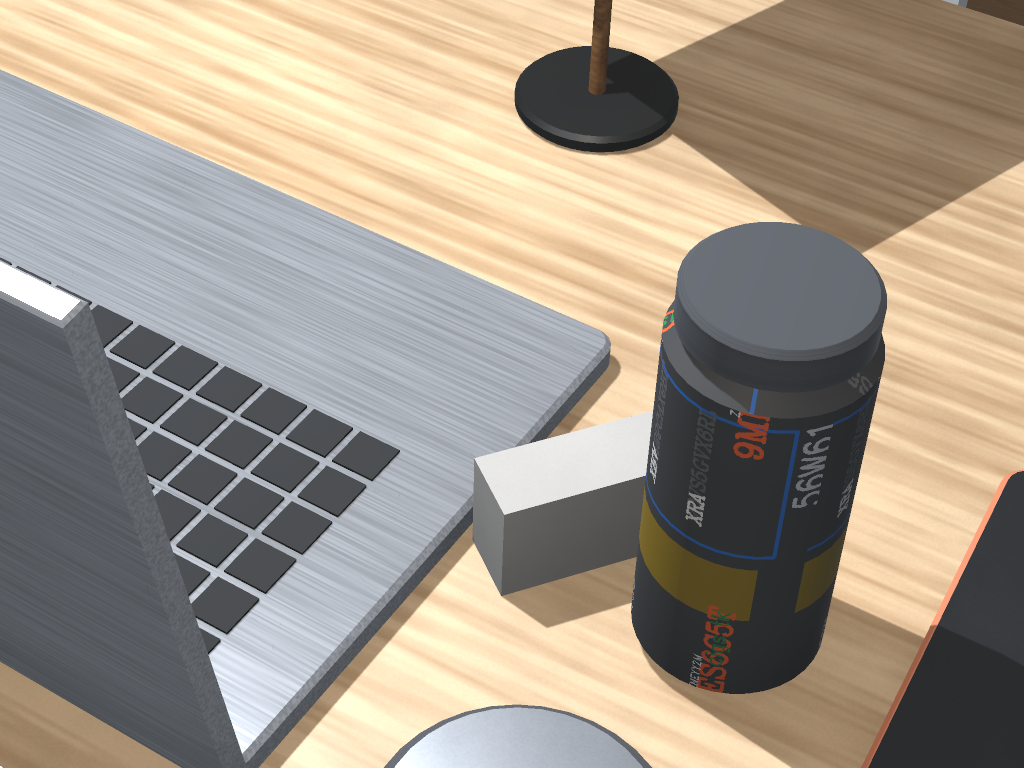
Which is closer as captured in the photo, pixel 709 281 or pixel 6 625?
pixel 709 281

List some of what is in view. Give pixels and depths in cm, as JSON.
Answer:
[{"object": "jar", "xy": [755, 452], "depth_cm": 50.6}]

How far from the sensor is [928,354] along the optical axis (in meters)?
0.70

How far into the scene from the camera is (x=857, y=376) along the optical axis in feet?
1.65

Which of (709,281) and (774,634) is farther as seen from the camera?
(774,634)

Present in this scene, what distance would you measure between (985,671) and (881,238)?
0.22 meters

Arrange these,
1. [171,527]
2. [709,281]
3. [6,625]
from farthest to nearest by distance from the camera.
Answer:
[171,527] > [6,625] > [709,281]

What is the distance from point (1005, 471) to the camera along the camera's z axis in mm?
656

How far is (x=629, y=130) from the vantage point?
2.549 ft

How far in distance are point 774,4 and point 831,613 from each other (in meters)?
0.35

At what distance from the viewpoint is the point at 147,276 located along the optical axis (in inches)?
27.48

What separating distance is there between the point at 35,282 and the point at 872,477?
1.122ft

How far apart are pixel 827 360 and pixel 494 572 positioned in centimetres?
16.4

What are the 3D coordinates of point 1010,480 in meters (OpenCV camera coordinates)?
(0.166, 0.032, 0.642)

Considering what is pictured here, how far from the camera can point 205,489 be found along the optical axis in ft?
2.04

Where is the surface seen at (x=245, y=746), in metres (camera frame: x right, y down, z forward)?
(-0.076, 0.104, 0.552)

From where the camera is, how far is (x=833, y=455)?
51.3 cm

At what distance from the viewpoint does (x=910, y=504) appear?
2.113 ft
